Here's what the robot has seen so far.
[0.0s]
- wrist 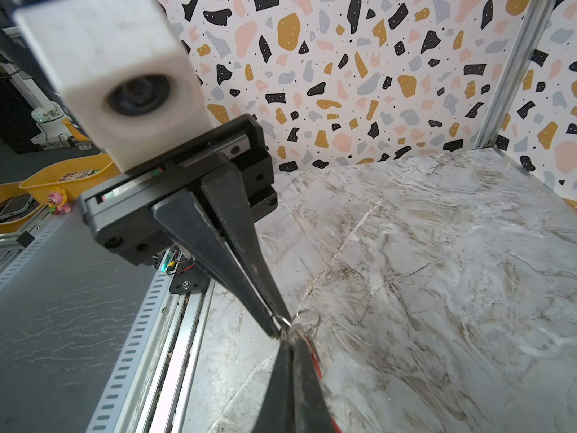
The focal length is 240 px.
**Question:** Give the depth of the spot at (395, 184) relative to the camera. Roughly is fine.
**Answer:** I'd say 60 cm.

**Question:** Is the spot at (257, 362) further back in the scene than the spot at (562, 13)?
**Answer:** no

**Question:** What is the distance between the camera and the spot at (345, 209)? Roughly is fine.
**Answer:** Roughly 56 cm from the viewpoint.

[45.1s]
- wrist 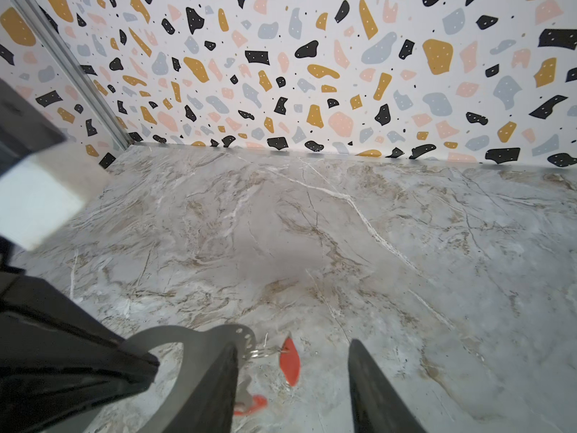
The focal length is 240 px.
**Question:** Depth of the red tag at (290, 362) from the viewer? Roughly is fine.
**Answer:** 33 cm.

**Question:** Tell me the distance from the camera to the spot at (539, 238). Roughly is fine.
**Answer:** Roughly 37 cm from the viewpoint.

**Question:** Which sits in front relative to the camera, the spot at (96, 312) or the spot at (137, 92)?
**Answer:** That would be the spot at (96, 312).

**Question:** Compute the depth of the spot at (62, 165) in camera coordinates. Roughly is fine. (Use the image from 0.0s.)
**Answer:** The spot at (62, 165) sits about 79 cm away.

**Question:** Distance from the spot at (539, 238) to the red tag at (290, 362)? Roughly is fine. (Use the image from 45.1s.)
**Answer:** ~42 cm

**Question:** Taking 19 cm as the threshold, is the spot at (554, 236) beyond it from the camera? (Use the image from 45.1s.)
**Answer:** yes

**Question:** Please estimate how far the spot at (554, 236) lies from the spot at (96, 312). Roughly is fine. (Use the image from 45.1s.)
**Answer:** My estimate is 76 cm.

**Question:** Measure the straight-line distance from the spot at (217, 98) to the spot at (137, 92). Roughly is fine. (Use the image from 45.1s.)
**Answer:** Around 25 cm, point to point.

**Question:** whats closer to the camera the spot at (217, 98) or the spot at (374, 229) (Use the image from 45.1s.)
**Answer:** Going with the spot at (374, 229).

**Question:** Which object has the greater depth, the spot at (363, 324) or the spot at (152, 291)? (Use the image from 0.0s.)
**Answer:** The spot at (152, 291) is farther.

